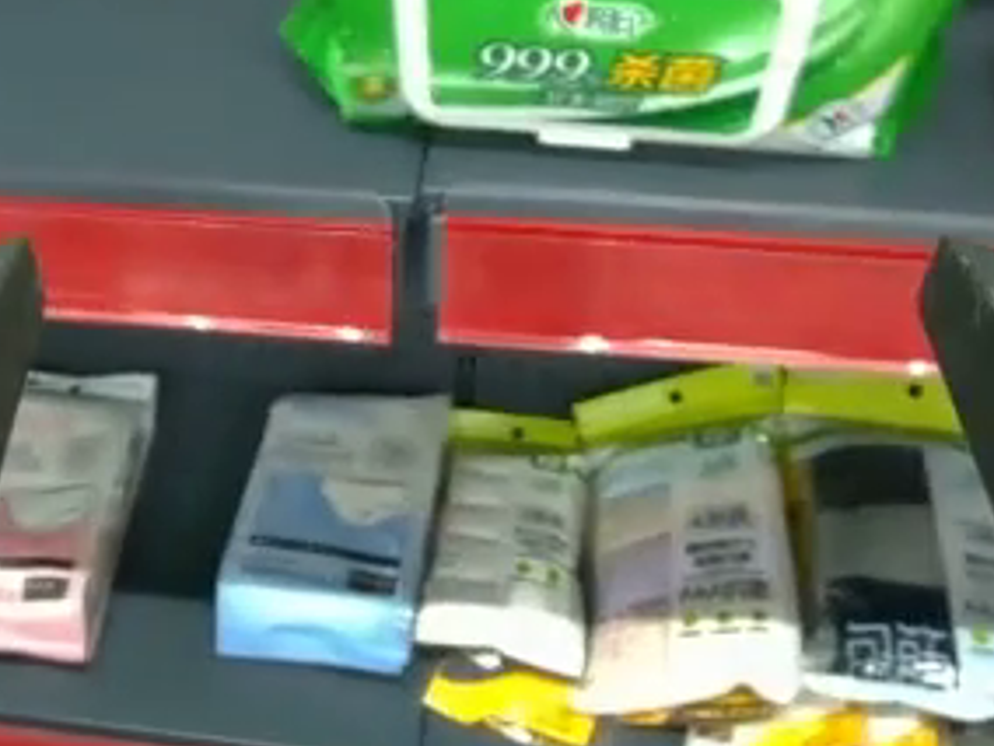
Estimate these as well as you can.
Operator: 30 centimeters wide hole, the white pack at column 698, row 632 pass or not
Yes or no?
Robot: Yes
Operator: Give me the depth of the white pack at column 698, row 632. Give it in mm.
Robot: 628 millimeters
